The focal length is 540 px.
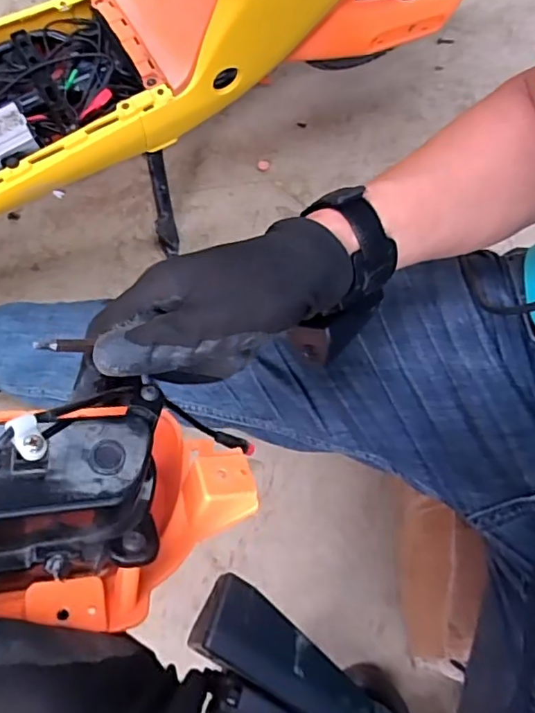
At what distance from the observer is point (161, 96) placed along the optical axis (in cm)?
63.7

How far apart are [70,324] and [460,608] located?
43.5 centimetres

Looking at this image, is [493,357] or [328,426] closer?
[493,357]

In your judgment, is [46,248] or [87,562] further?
[46,248]

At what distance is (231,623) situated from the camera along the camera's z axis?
240 mm

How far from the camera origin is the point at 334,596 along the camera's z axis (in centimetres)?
69.3

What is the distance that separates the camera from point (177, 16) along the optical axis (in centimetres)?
56.6

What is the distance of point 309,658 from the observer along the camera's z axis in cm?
24.5

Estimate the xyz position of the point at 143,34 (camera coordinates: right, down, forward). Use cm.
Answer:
(-16.4, -42.5, 62.6)

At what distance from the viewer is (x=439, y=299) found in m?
0.443

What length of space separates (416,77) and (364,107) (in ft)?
0.466

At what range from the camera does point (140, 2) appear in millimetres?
616

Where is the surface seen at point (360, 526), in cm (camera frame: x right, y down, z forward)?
(10.0, 18.4, 72.2)

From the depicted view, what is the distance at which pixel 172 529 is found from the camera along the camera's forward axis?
0.895 ft

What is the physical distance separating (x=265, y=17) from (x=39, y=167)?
1.103 feet

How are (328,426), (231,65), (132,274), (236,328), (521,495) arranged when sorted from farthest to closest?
(132,274) > (231,65) > (328,426) > (521,495) > (236,328)

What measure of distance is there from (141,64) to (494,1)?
2.940 feet

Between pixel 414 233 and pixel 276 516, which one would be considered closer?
pixel 414 233

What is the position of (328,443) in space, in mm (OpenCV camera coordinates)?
(46, 63, 491)

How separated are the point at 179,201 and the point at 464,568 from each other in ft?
2.071

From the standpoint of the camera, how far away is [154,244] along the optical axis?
83.4 centimetres

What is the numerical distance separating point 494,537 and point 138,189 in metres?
0.716

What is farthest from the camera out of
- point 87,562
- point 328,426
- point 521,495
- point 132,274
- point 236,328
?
point 132,274
